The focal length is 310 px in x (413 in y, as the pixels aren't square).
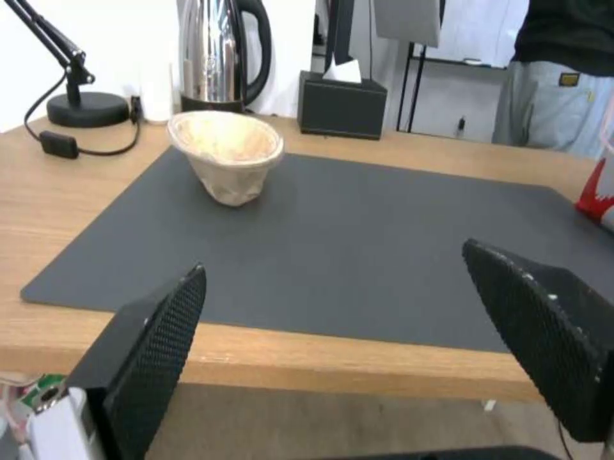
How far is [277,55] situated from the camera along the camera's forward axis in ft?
2.54

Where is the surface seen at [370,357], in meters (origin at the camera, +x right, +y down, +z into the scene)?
(0.054, 0.077, 0.256)

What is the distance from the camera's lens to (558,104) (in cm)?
102.4

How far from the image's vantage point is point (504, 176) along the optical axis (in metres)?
0.65

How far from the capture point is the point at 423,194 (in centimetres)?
53.0

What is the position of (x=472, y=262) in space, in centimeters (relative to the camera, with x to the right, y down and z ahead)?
(6.2, 0.8, 11.4)

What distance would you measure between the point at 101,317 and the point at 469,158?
749 mm

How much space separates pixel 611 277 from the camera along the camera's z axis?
1.252ft

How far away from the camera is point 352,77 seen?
2.445 feet

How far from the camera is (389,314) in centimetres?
29.7

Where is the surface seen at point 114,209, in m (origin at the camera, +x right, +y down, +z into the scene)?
(-0.237, -0.022, 0.383)

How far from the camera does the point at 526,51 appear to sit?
109.1cm

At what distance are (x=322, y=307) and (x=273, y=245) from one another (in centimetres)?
9.7

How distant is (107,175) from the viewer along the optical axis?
0.46m

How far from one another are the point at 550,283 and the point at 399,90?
278.5 cm

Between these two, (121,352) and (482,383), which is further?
(482,383)

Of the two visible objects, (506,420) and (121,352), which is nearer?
(121,352)

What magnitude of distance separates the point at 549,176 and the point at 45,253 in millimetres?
907

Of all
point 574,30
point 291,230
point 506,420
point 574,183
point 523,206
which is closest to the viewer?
point 291,230

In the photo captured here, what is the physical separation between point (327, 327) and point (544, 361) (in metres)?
0.20

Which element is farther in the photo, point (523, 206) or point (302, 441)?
point (302, 441)

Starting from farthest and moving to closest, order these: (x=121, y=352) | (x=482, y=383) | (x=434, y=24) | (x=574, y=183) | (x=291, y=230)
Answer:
1. (x=434, y=24)
2. (x=574, y=183)
3. (x=291, y=230)
4. (x=482, y=383)
5. (x=121, y=352)

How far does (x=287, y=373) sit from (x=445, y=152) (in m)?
0.66
